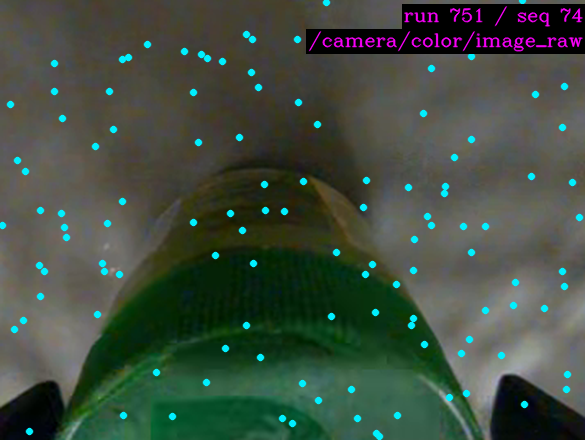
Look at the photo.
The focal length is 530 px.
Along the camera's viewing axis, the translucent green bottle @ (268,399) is 2.7 inches out.
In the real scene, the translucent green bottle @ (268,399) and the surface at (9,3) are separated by 4.5 inches, point to point.
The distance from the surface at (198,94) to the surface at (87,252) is 2.2 inches.
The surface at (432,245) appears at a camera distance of 6.1 inches.
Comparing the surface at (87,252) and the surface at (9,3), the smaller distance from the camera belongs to the surface at (9,3).
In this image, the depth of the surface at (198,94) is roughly 5.4 inches.
